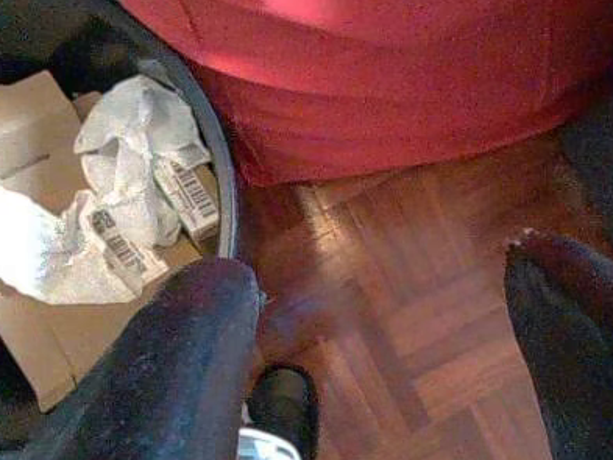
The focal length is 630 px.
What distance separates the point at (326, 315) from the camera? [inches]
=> 25.4 inches
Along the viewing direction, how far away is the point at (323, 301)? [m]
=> 0.645 metres
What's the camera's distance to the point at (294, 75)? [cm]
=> 38.3 centimetres
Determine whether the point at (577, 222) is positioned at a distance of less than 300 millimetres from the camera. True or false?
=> False
